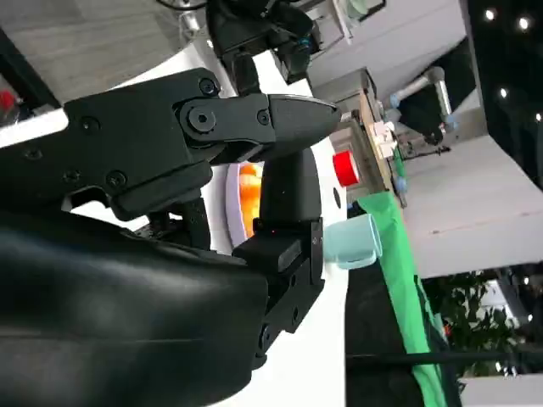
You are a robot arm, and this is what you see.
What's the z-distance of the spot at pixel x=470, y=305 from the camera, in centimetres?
409.9 centimetres.
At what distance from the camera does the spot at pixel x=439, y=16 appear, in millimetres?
2886 millimetres.
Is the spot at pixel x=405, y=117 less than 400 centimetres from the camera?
Yep.
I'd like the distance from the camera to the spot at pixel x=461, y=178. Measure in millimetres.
2940 millimetres.
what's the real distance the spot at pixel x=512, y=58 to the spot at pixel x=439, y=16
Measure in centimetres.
97.8 centimetres.
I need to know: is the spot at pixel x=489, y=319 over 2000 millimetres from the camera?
Yep.
